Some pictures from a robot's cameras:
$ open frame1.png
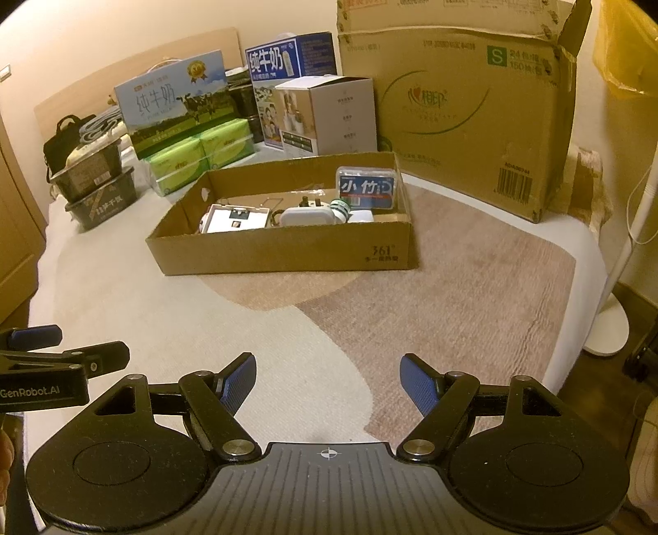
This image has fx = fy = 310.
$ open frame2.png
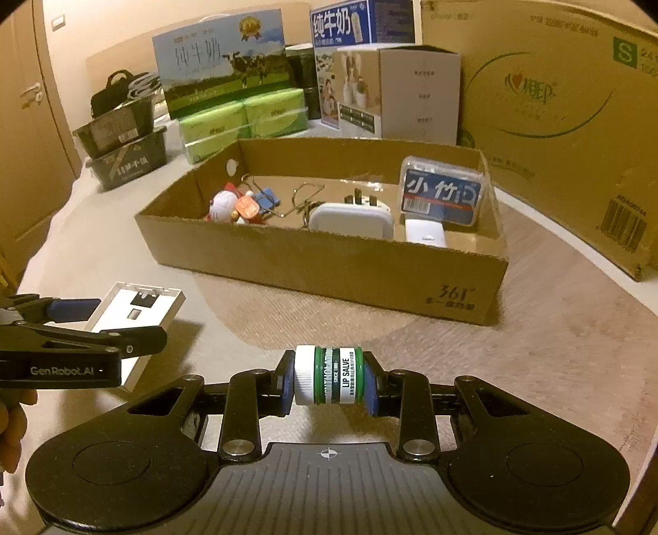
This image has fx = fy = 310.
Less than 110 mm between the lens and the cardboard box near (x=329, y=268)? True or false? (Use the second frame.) False
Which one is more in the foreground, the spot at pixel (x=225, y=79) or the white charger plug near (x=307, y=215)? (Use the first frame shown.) white charger plug near (x=307, y=215)
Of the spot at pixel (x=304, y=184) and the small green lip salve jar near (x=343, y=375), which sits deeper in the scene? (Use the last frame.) spot at pixel (x=304, y=184)
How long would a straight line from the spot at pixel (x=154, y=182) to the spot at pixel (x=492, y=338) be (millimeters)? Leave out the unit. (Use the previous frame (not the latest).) 697
